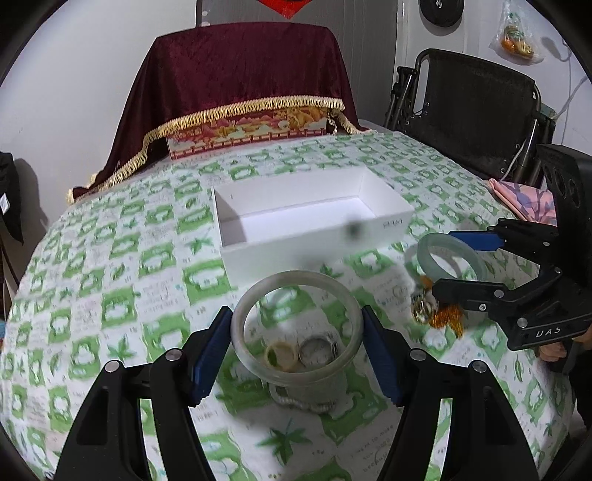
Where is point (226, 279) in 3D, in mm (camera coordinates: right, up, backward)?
(-61, -24, -190)

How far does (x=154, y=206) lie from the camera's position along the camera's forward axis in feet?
0.909

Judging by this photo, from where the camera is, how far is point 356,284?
190 mm

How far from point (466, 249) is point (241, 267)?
19.0 cm

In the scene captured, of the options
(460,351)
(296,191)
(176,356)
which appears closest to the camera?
(176,356)

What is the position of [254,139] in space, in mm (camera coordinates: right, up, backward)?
(-101, 269, -495)

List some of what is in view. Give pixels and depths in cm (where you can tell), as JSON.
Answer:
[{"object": "silver ring", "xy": [317, 351]}, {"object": "pale whitish jade bangle", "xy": [240, 314]}, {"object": "black folding chair", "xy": [473, 111]}, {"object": "open white box", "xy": [314, 237], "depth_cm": 17.9}, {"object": "decorated box", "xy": [244, 121], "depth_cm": 45.2}, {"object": "yellow ring", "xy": [281, 356]}]

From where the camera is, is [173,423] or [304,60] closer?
[173,423]

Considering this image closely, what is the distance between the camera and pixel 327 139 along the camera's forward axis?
48.4cm

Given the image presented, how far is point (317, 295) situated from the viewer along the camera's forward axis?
181 millimetres

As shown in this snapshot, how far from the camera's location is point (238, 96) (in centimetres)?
39.8

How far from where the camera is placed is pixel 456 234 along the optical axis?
172 millimetres

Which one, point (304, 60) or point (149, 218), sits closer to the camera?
point (149, 218)

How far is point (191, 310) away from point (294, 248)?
0.319 feet

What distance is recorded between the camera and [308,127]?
1.697ft

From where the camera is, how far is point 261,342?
0.149 m

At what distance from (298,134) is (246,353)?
0.551 metres

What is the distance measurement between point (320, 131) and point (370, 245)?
445mm
